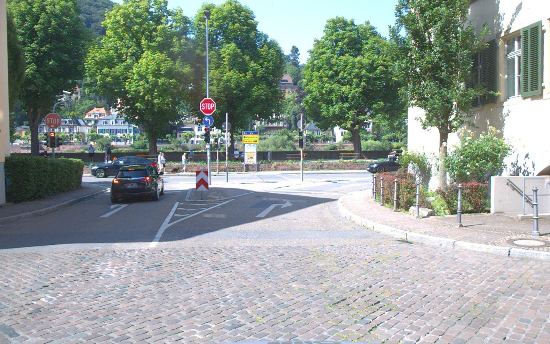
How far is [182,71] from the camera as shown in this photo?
4237cm

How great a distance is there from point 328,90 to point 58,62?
85.3ft

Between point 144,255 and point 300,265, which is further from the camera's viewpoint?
point 144,255

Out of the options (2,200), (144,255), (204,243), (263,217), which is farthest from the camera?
(2,200)

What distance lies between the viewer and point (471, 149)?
12528mm

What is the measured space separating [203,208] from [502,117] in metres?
9.83

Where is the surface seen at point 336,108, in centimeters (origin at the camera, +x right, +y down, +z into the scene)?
(601, -611, 4877)

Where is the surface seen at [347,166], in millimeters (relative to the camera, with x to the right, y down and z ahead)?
(6486, -287, 44130)

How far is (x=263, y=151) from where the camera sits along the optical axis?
52138 millimetres

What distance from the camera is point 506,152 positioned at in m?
13.9

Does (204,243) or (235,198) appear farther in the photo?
(235,198)

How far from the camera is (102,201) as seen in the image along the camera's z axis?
19398mm

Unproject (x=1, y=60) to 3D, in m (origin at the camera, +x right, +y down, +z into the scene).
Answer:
(-10.24, -3.82, 17.05)

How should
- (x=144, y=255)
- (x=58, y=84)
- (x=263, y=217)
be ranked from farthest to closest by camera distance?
(x=58, y=84)
(x=263, y=217)
(x=144, y=255)

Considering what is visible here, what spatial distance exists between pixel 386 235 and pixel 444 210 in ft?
10.3

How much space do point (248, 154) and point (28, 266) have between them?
35988mm

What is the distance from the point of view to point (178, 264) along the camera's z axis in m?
7.15

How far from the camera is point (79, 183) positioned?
2580cm

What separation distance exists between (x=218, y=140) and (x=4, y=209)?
2518 centimetres

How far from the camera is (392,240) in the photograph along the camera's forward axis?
30.9 feet

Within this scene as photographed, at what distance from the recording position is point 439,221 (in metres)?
11.0

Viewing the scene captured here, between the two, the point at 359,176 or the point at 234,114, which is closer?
the point at 359,176

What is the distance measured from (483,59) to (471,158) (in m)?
4.16
